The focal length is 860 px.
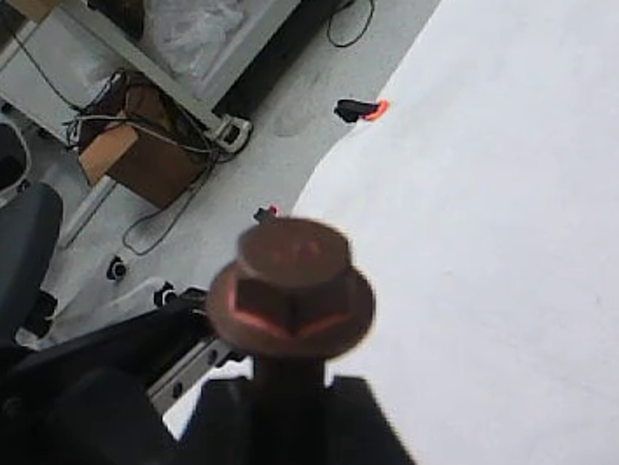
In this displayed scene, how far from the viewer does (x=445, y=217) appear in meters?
0.585

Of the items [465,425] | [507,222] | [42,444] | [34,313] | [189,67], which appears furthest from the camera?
[189,67]

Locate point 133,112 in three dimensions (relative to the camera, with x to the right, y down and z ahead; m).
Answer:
(-0.497, -0.339, 2.393)

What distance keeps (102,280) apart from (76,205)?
0.525 m

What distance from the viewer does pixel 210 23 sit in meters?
2.278

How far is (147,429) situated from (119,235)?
245.5 centimetres

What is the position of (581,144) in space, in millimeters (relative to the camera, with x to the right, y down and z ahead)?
(169, -55, 536)

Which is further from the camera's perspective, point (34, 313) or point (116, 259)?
point (116, 259)

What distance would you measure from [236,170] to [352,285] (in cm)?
216.4

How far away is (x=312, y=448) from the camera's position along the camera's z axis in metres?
0.107

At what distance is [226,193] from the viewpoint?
2228 millimetres

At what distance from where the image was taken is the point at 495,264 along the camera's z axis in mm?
532

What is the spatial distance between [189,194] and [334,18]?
629 millimetres

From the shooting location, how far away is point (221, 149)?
7.804ft

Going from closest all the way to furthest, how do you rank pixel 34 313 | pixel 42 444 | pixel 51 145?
pixel 42 444 → pixel 34 313 → pixel 51 145

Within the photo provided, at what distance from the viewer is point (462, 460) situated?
0.475 m

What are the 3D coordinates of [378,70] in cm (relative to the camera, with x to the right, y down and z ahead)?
(16.3, -38.0, 199.5)

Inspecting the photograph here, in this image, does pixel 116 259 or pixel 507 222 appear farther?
pixel 116 259

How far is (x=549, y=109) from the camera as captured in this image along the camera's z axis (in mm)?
571

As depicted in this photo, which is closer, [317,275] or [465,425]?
[317,275]

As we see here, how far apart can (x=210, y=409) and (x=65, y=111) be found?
2.651 meters

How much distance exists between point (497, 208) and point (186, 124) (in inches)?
78.03

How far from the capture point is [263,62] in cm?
247.0
